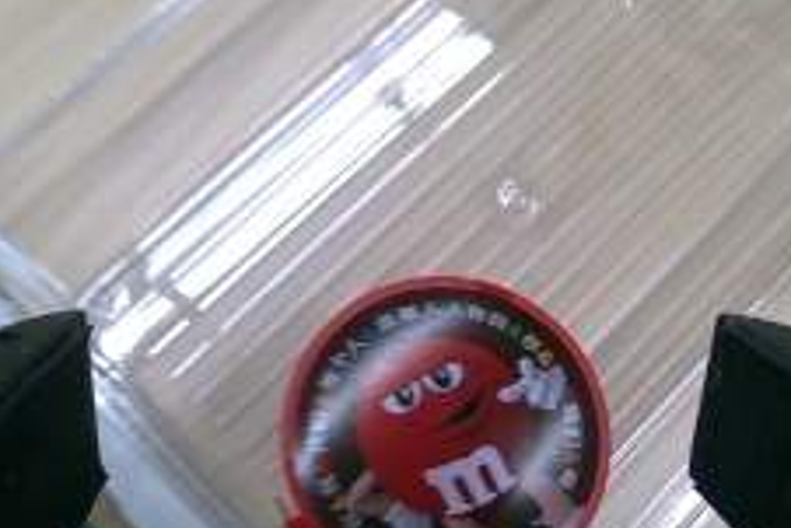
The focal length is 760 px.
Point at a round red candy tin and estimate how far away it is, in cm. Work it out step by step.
Location: (442, 428)
Endpoints: (285, 440), (607, 440)
Size in the image = 607 - 285 = 322 px
Real size ~ 6.1 cm
Depth = focal length * real size / size in the image = 760 * 6.1 / 322 = 14.4 cm
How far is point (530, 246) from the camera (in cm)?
24.0
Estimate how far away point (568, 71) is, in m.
0.25
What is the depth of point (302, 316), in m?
0.24
